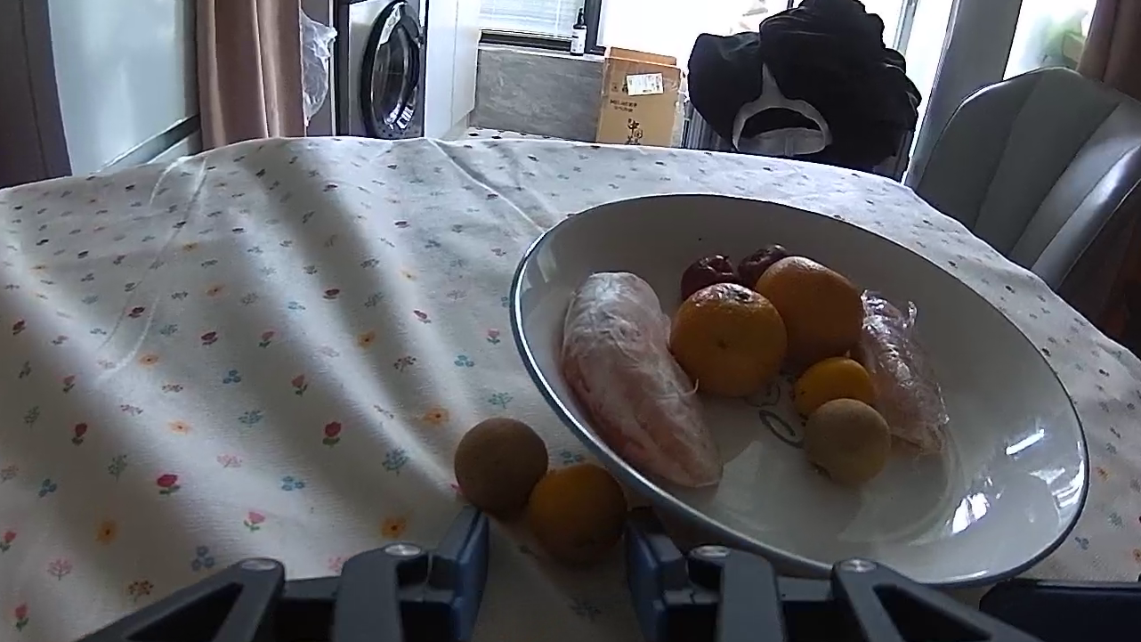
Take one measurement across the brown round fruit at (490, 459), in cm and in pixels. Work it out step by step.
Physical size ≈ 2.3 cm
Opposite edges: (460, 440), (534, 487)
Size in the image = √((534 − 460)² + (487 − 440)²) = 88 px
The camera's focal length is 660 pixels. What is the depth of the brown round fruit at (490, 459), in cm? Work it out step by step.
Distance = focal length × physical size ÷ size in the image = 660 × 2.3 ÷ 88 = 17.2 cm
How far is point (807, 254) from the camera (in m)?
0.28
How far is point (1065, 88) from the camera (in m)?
0.74
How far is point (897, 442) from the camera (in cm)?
21.2
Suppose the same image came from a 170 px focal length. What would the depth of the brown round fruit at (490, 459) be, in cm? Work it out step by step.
Distance = focal length × physical size ÷ size in the image = 170 × 2.3 ÷ 88 = 4.4 cm
